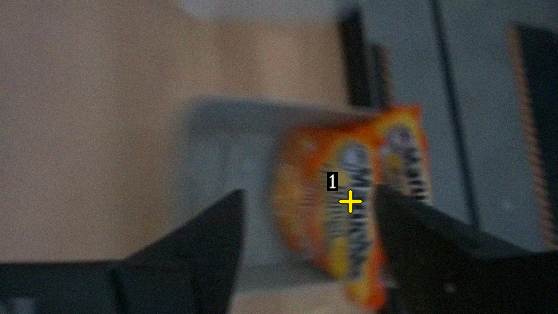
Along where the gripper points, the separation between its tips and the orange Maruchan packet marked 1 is 9.4 centimetres.
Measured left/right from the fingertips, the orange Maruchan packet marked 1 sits 4.4 centimetres to the right.
